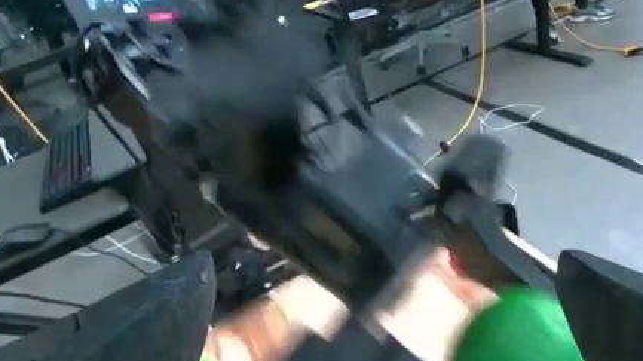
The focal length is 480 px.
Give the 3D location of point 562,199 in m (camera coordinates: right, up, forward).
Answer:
(1.061, -0.086, 2.050)

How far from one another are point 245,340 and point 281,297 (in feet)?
0.285

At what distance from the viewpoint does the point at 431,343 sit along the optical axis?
59.9cm

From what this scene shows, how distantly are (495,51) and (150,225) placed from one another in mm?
3422

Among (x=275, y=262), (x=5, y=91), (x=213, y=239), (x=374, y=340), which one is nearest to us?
(x=374, y=340)

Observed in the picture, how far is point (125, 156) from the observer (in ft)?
3.466

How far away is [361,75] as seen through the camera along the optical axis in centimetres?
309.0

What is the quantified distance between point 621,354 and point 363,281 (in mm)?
164

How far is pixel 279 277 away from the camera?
30.84 inches

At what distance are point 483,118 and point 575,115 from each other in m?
0.510

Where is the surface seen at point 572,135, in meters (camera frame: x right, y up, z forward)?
(1.319, 0.233, 2.443)

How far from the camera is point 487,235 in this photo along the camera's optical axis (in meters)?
0.300

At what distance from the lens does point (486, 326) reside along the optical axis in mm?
254

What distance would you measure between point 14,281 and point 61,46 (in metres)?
2.941

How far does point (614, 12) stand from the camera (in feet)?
12.006

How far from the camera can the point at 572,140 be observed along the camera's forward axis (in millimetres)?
2410

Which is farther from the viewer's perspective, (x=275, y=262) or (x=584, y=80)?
(x=584, y=80)

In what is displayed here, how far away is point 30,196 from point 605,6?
427.0 centimetres

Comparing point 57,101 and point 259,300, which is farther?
point 57,101

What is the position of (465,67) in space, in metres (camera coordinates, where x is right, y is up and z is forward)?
(1.102, 0.858, 3.610)

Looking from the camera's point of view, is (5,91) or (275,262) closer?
(275,262)

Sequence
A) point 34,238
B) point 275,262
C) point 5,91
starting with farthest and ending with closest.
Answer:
point 5,91
point 34,238
point 275,262

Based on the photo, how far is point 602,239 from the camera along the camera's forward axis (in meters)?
1.793
